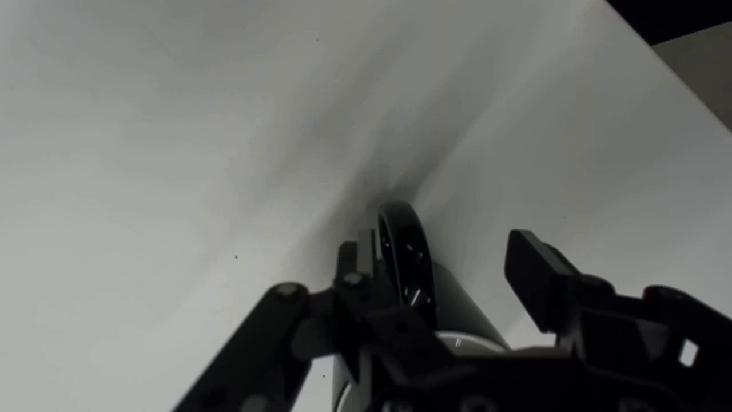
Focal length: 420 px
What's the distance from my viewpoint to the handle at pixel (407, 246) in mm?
169 millimeters.
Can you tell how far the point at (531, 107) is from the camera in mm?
240 millimeters.
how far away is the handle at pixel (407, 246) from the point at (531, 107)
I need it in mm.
Roughly 128 millimeters in a straight line.
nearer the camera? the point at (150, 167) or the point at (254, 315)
The point at (254, 315), by the look of it.
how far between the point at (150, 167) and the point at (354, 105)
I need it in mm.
Somewhere around 122 millimeters.
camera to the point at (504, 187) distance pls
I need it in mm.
Somewhere near 247 millimeters.
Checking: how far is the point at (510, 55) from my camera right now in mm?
Around 235 millimeters.
